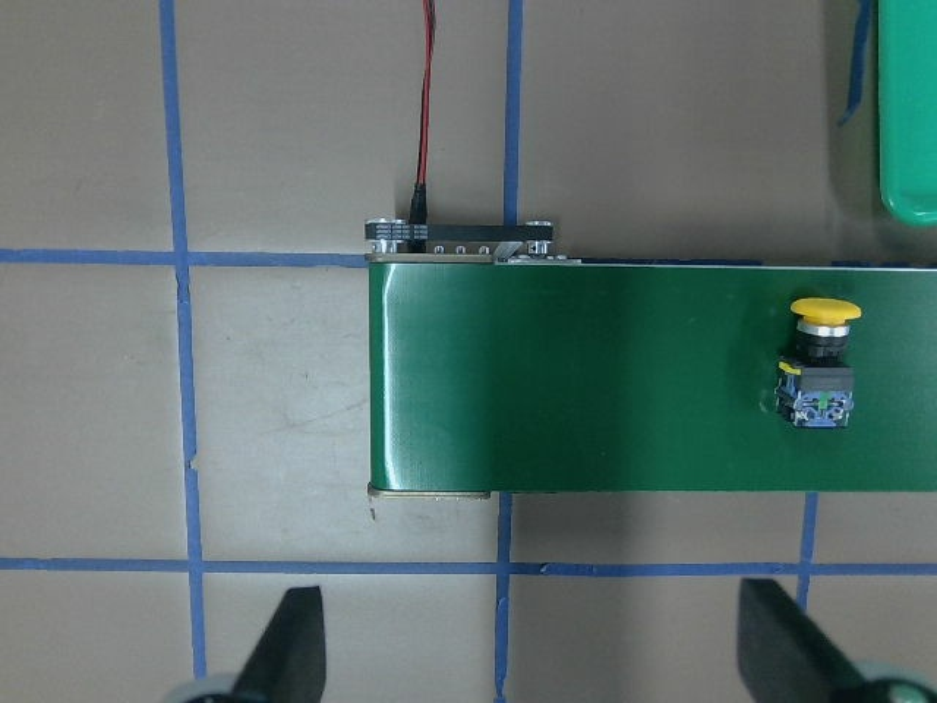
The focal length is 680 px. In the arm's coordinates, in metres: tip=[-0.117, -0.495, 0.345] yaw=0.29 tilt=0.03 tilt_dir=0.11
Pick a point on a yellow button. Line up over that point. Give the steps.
Yellow button: at (817, 311)
Going straight down, the gripper lands at: (483, 392)
Offset right in the image ~ 0.209 m
Offset up in the image ~ 0.048 m
Image right, in the arm's axes = (cos(yaw), sin(yaw)) = (cos(0.29), sin(0.29)) = (0.958, 0.286)
Image up, in the arm's axes = (-sin(yaw), cos(yaw)) = (-0.286, 0.958)
Move = offset right * image right + offset up * image up = 0.209 * (0.958, 0.286) + 0.048 * (-0.286, 0.958) = (0.186, 0.106) m
Target = tip + move = (-0.117, -0.495) + (0.186, 0.106) = (0.069, -0.389) m
Length of the move = sqrt(0.186**2 + 0.106**2) = 0.214 m
Lined up before moving (within 0.02 m)? 0.214 >= 0.02, so no
